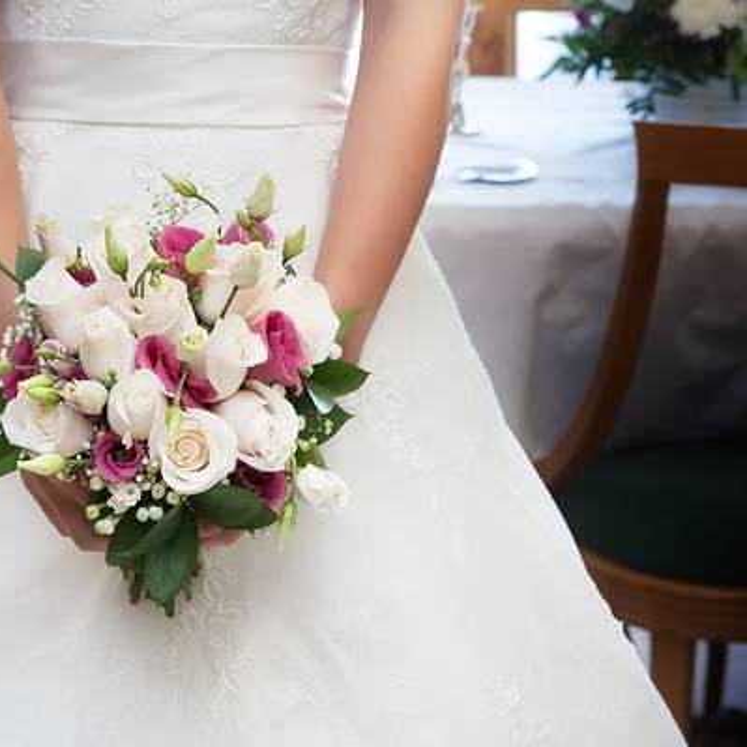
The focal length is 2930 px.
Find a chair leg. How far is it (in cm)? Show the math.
Position in the image: (674, 674)
Edge pixels: (667, 633), (688, 736)
Size in pixels = sqrt((688 - 667)**2 + (736 - 633)**2) = 105 px
Real size ~ 11.7 cm
Depth = focal length * real size / size in pixels = 2930 * 11.7 / 105 = 326.5 cm
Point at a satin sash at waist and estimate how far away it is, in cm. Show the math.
Position in the image: (175, 81)
Edge pixels: (2, 73), (347, 92)
Size in pixels = sqrt((347 - 2)**2 + (92 - 73)**2) = 346 px
Real size ~ 28.9 cm
Depth = focal length * real size / size in pixels = 2930 * 28.9 / 346 = 244.7 cm
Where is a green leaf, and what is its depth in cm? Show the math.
Position in the image: (173, 564)
Edge pixels: (156, 601), (191, 517)
Size in pixels = sqrt((191 - 156)**2 + (601 - 517)**2) = 91 px
Real size ~ 6.6 cm
Depth = focal length * real size / size in pixels = 2930 * 6.6 / 91 = 212.5 cm
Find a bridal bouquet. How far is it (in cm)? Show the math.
Position in the image: (169, 379)
Edge pixels: (128, 218), (188, 596)
Size in pixels = sqrt((188 - 128)**2 + (596 - 218)**2) = 383 px
Real size ~ 27.1 cm
Depth = focal length * real size / size in pixels = 2930 * 27.1 / 383 = 207.3 cm
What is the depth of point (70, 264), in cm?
212.0
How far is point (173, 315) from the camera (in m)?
2.054
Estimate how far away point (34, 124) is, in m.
2.468
